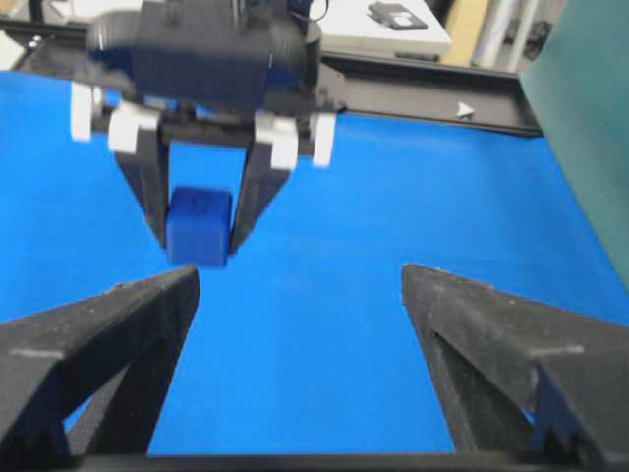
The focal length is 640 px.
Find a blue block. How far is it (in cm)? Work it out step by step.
Location: (200, 213)
Opposite edges: (166, 225), (229, 228)
Apparent size = sqrt((229 - 166)**2 + (228 - 225)**2) = 63 px
Physical size ~ 3.2 cm
Depth = focal length * physical size / apparent size = 640 * 3.2 / 63 = 32.5 cm
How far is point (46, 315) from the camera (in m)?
0.107
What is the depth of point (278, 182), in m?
0.324
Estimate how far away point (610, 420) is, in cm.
7.8
